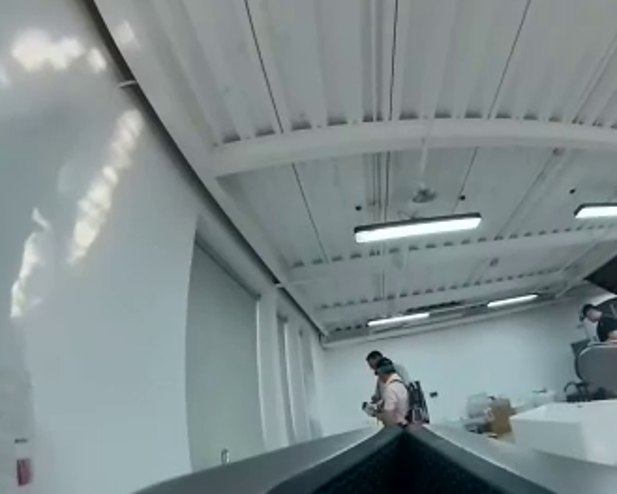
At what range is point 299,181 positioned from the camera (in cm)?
236.5

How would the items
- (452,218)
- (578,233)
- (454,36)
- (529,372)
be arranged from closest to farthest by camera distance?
(454,36)
(452,218)
(578,233)
(529,372)

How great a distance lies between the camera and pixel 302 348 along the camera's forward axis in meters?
4.493

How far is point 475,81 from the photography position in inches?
59.77

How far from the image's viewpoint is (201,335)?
2.111 meters

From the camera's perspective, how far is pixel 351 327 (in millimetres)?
4878

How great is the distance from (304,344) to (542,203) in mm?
4042

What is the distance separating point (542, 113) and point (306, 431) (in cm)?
448.3

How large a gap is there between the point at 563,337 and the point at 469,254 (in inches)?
132.81

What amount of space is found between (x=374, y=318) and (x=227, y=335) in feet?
9.082

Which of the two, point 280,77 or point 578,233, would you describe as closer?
point 280,77

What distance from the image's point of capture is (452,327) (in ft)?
14.965

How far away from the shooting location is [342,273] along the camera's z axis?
11.417 ft

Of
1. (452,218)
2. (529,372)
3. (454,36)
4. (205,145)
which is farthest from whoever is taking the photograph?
(529,372)

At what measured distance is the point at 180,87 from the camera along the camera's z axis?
1.634m

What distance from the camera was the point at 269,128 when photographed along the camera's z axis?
1932mm

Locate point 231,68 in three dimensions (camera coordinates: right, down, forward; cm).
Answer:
(-47.5, -99.9, 156.7)

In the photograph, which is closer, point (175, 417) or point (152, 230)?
point (175, 417)

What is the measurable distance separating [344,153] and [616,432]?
345.8cm

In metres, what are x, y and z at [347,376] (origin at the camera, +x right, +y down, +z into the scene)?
(0.612, 2.291, 4.687)

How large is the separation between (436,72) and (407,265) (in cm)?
248.9

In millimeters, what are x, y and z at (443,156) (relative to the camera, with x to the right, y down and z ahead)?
(1036, -763, 2080)
